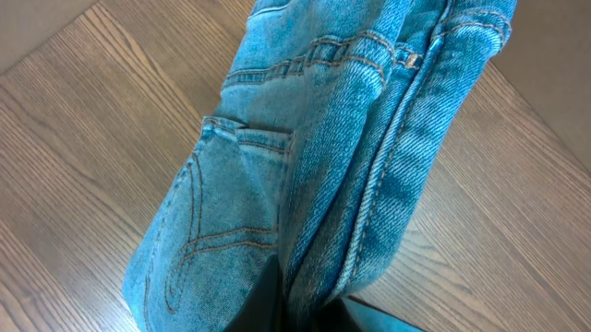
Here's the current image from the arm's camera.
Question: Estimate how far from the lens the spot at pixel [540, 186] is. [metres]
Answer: About 0.444 m

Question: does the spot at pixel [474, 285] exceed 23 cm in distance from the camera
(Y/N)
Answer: Y

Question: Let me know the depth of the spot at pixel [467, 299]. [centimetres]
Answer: About 42.7 cm

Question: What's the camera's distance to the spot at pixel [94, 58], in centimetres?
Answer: About 40.6 cm

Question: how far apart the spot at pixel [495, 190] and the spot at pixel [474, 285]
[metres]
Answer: About 0.142 m

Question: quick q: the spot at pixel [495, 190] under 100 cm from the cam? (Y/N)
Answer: Y

